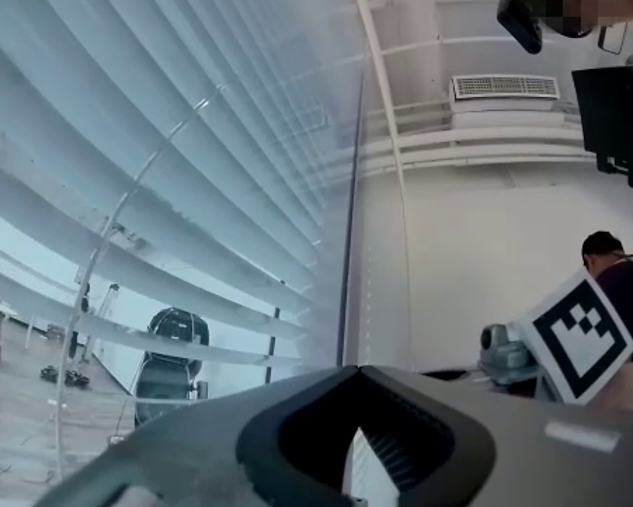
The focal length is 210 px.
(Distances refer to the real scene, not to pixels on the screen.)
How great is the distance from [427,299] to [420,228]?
0.615 metres

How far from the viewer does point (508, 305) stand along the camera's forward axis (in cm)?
110.0

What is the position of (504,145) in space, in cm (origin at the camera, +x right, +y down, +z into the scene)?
(153.2, -92.7, 123.3)

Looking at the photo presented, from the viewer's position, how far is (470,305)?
1225mm

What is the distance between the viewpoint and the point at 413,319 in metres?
1.364

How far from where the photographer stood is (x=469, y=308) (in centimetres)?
122.3

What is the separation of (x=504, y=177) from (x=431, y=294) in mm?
1393

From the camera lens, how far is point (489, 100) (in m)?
1.091

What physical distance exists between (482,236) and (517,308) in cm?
62.1

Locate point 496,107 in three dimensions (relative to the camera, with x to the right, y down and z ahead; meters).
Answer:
(1.372, -1.184, 1.108)

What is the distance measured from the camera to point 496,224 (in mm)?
1357

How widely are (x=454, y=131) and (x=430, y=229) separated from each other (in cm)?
82.1

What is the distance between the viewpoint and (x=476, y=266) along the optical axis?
1.311 m

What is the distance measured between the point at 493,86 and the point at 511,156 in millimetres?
623

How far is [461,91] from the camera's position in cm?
112.8

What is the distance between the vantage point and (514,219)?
129.9 centimetres

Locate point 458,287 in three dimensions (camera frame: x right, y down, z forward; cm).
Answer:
(102.1, 25.0, 131.4)

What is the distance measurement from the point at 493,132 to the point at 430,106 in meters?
0.624
